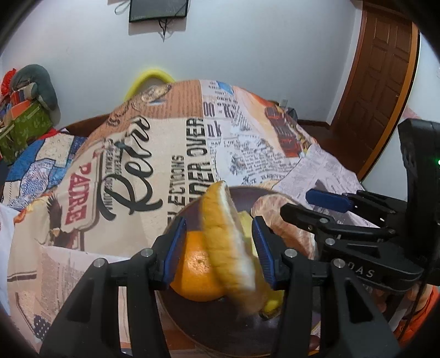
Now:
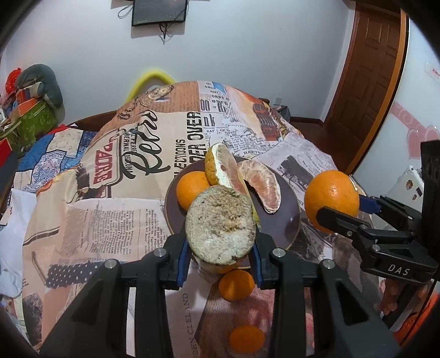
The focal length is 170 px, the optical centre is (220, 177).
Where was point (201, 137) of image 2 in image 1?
[204, 152]
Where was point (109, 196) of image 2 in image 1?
[82, 248]
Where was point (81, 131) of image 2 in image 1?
[72, 137]
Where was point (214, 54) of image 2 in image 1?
[217, 53]
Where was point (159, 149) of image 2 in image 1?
[149, 170]
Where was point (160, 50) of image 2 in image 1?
[159, 47]
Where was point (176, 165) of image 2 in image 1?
[170, 200]
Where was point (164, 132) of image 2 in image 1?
[158, 146]
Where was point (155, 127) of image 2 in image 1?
[147, 138]
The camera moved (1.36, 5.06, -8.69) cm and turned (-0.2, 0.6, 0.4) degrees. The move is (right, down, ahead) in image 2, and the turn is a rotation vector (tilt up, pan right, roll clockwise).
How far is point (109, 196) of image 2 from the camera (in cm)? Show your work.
Same point in image 1: (82, 248)
Lens distortion: too large to triangulate
Estimated depth: about 21.2 cm
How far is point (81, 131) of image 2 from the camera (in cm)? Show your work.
Same point in image 1: (72, 137)
Lens distortion: too large to triangulate
Estimated depth: about 61.9 cm
